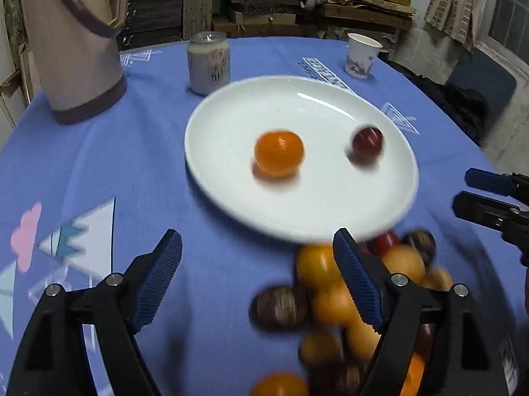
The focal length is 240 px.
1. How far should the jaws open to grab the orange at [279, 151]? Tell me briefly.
roughly 45 mm
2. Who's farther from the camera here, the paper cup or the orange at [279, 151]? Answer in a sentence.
The paper cup is farther.
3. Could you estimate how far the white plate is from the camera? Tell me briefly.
Roughly 227 mm.
